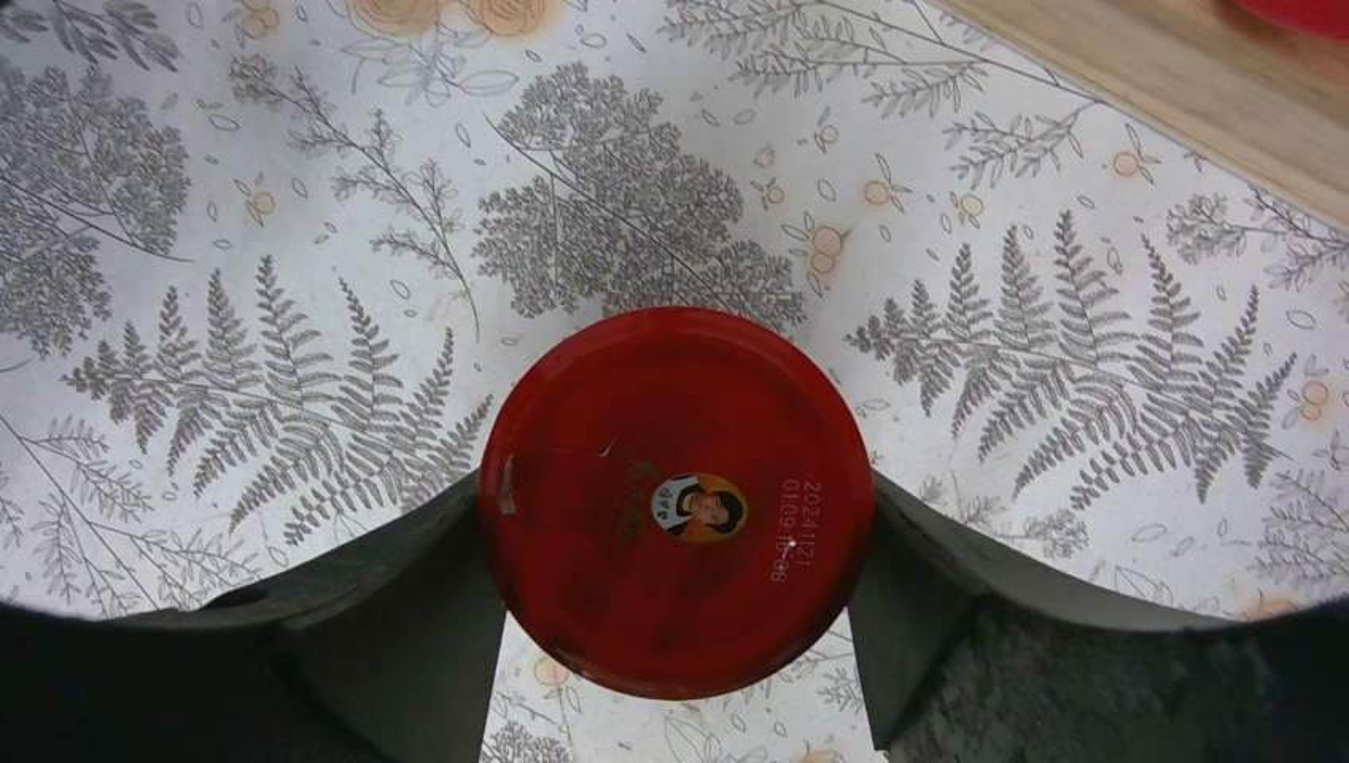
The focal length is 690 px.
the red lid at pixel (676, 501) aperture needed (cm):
6.4
